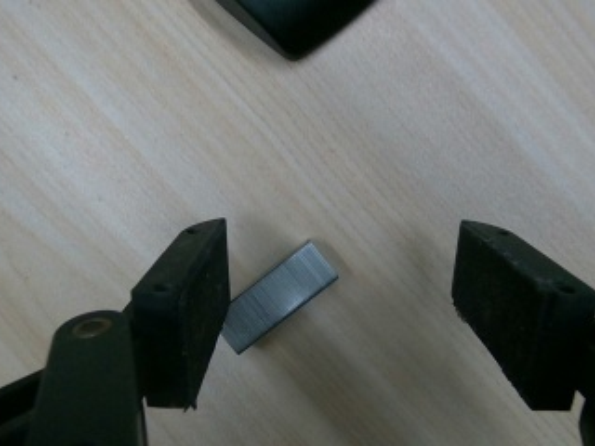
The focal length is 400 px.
Taking 6 centimetres as the threshold, is the spot at pixel [142, 233] beyond it from the camera?

Yes.

What's the straight distance from the spot at pixel [77, 58] over to the spot at pixel [190, 129]? (Unit: centimeters) Leave out the unit.

3.8

ok so the spot at pixel [564, 45] and the spot at pixel [463, 225], which one is further away from the camera in this shot

spot at pixel [564, 45]

Depth estimate for the spot at pixel [201, 21], please. (Unit: centimeters) Leave out the unit.

11.4

